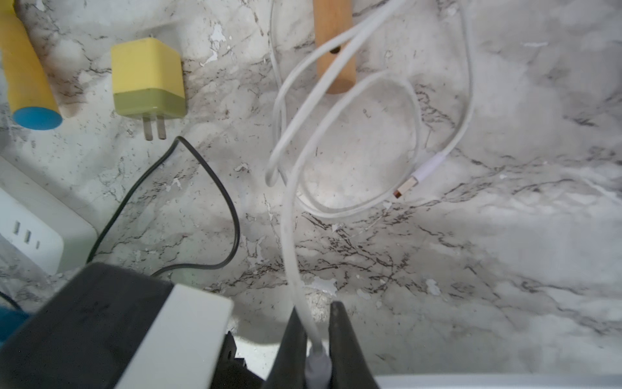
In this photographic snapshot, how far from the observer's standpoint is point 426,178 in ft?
0.465

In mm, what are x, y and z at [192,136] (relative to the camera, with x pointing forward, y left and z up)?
(175, 97, 42)

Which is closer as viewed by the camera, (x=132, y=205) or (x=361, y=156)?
(x=361, y=156)

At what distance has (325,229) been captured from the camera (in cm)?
16.0

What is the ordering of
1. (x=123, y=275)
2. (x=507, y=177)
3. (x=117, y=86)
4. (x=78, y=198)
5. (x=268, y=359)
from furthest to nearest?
(x=78, y=198) > (x=268, y=359) > (x=117, y=86) > (x=507, y=177) > (x=123, y=275)

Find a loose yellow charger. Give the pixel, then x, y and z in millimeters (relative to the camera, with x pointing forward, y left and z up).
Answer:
(147, 80), at (147, 111, 71)

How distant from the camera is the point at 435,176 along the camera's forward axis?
0.460ft

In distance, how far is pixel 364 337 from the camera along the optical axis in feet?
0.533

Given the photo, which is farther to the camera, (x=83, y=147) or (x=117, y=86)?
(x=83, y=147)

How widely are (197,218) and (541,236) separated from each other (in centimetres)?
24.1

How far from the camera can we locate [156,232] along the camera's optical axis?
0.632ft

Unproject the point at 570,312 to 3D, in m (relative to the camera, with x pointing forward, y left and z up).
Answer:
(0.132, -0.157, -0.068)

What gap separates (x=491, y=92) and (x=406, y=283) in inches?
4.85

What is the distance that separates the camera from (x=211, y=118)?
0.170 metres

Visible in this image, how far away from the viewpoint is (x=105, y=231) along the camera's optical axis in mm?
182

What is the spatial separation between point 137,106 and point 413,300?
22.9 centimetres

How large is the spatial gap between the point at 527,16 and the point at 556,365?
0.645ft

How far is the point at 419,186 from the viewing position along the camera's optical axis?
0.143m

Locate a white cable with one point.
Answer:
(289, 209)
